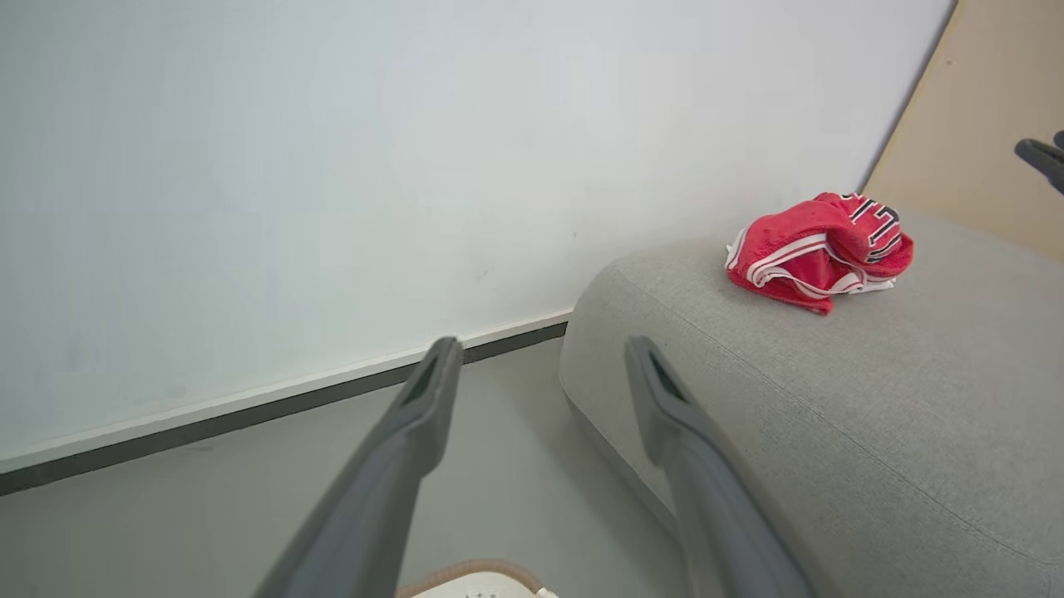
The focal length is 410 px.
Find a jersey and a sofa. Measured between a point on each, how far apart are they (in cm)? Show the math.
Jersey: at (819, 252), depth ≈ 43.0 cm
Sofa: at (830, 432), depth ≈ 35.9 cm
Difference in the image plane ≈ 17.8 cm
Depth difference = 43.0 - 35.9 = 7.1 cm
Straight-line distance = √(difference in the image plane² + depth difference²) = √(17.8² + 7.1²) = 19.2 cm
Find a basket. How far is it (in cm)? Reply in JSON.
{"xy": [452, 572], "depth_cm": 38.1}
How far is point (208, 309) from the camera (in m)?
0.536
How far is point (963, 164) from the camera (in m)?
1.031
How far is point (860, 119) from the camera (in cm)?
113.6
